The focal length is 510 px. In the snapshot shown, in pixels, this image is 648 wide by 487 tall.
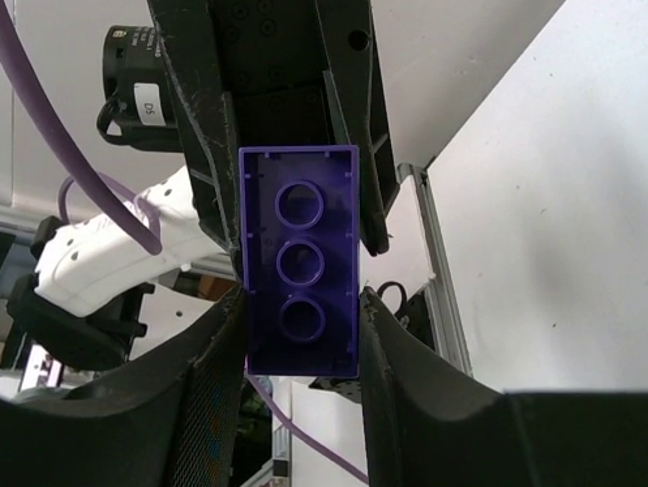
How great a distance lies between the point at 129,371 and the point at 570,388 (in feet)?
1.419

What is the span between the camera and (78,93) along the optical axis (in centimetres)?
67.4

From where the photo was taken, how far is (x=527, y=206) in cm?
53.1

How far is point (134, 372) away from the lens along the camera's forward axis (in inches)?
3.29

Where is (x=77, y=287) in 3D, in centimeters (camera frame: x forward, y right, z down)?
(40.7, -19.7, 3.5)

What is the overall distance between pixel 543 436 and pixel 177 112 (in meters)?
0.198

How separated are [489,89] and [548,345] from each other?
0.389 m

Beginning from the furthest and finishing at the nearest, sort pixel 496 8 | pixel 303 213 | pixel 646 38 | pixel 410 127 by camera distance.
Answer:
pixel 410 127 > pixel 496 8 > pixel 646 38 > pixel 303 213

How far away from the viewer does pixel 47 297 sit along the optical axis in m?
0.407

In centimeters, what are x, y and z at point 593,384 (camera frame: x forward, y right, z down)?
(41.0, 21.9, 11.4)

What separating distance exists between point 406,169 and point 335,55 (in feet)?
2.095

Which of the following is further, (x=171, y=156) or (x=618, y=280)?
(x=171, y=156)

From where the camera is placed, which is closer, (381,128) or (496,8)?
(381,128)

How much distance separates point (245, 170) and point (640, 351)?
1.206 ft

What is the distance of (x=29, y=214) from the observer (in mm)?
821

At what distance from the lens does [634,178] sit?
0.418 metres

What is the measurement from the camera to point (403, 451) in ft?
0.209

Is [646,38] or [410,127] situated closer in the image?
[646,38]

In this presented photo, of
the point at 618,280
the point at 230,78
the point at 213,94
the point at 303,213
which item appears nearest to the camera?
the point at 303,213

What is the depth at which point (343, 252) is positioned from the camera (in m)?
0.143

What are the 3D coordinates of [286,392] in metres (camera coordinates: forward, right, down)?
(1.070, -0.079, 0.310)

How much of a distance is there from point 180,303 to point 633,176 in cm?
42.7

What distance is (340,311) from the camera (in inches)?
5.63
